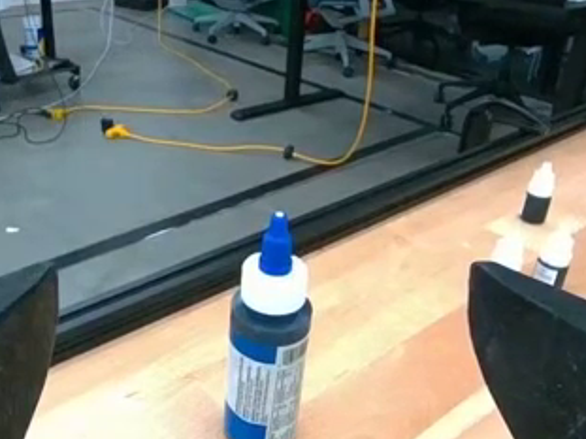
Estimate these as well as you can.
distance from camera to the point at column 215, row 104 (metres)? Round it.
Around 3.0m.
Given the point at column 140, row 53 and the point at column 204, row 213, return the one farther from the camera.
The point at column 140, row 53.
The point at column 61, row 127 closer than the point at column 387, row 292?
No.
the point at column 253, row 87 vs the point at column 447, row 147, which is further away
The point at column 253, row 87.
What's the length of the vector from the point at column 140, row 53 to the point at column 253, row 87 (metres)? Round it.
Around 0.9m.
